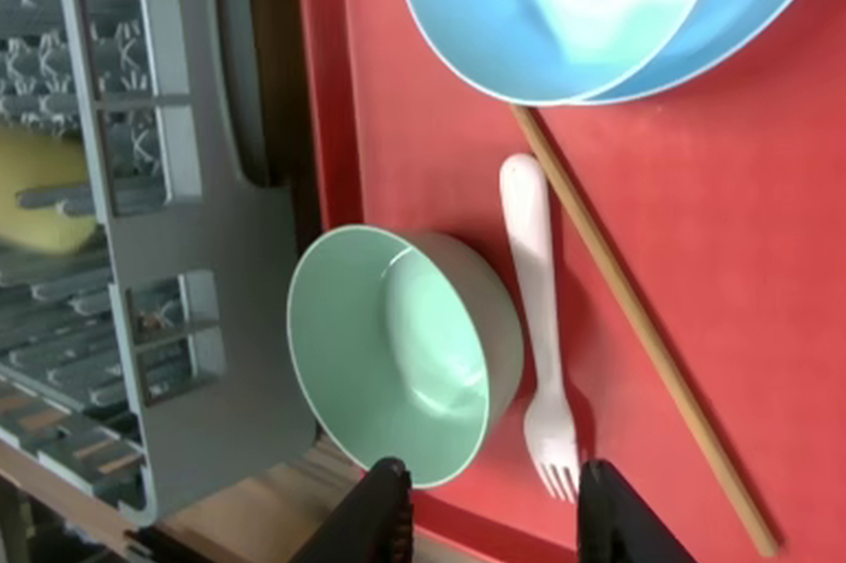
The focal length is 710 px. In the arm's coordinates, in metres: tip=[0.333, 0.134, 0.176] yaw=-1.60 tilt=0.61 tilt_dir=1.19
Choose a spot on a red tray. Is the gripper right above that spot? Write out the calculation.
Red tray: at (842, 196)
Going straight down, the gripper lands at: (790, 233)
Error right in the image ~ 0.016 m
Error up in the image ~ 0.014 m
Image right, in the arm's axes = (cos(yaw), sin(yaw)) = (cos(-1.60), sin(-1.60)) = (-0.029, -1.000)
Image up, in the arm's axes = (-sin(yaw), cos(yaw)) = (1.000, -0.029)
Move = error right * image right + error up * image up = 0.016 * (-0.029, -1.000) + 0.014 * (1.000, -0.029) = (0.014, -0.016) m
New position = tip + move = (0.333, 0.134) + (0.014, -0.016) = (0.347, 0.118) m
Distance to move = sqrt(0.014**2 + (-0.016)**2) = 0.021 m
Lined up (within 0.02 m)? 0.021 >= 0.02, so no
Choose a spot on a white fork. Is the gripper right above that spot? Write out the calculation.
White fork: at (551, 432)
Going straight down, the gripper lands at: (790, 233)
Error right in the image ~ -0.088 m
Error up in the image ~ -0.100 m
Image right, in the arm's axes = (cos(yaw), sin(yaw)) = (cos(-1.60), sin(-1.60)) = (-0.029, -1.000)
Image up, in the arm's axes = (-sin(yaw), cos(yaw)) = (1.000, -0.029)
Move = error right * image right + error up * image up = -0.088 * (-0.029, -1.000) + (-0.100) * (1.000, -0.029) = (-0.097, 0.091) m
New position = tip + move = (0.333, 0.134) + (-0.097, 0.091) = (0.236, 0.225) m
Distance to move = sqrt((-0.097)**2 + 0.091**2) = 0.133 m
Lined up (within 0.02 m)? 0.133 >= 0.02, so no
